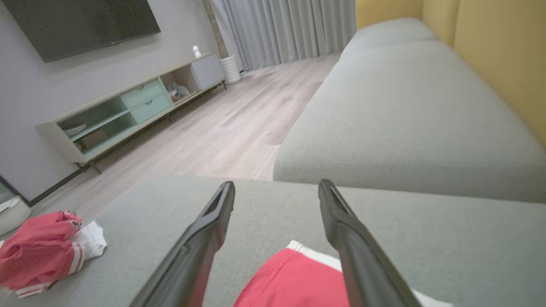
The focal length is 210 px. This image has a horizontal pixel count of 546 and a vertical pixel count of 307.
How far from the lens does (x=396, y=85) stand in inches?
25.03

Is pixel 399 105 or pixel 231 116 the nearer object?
pixel 399 105

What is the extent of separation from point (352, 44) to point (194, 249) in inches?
72.06

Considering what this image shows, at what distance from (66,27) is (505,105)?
270.6 centimetres

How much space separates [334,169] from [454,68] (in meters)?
0.61

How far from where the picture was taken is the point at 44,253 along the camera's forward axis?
293 mm

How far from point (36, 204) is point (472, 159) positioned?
2586mm

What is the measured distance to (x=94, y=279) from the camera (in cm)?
32.3

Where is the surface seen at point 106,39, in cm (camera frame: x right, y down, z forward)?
(-154.6, -122.2, 187.8)

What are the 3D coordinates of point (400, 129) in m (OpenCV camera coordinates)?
(0.282, -0.091, 0.462)

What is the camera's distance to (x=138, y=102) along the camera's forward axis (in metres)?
1.95

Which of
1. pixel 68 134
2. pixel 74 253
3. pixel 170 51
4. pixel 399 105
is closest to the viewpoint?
pixel 74 253

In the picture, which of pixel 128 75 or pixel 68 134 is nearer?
pixel 68 134

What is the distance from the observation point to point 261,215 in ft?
1.11

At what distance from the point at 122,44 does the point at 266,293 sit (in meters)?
2.82

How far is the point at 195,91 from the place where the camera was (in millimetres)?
2616

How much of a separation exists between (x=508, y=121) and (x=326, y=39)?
3.26m

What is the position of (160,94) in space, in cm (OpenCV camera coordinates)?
(-115.0, -78.1, 212.2)

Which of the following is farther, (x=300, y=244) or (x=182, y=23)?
(x=182, y=23)

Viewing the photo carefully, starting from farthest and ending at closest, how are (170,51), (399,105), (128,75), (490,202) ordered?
1. (170,51)
2. (128,75)
3. (399,105)
4. (490,202)

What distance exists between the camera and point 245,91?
8.780ft

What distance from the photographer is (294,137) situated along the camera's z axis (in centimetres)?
58.5

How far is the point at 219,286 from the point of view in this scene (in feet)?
0.83
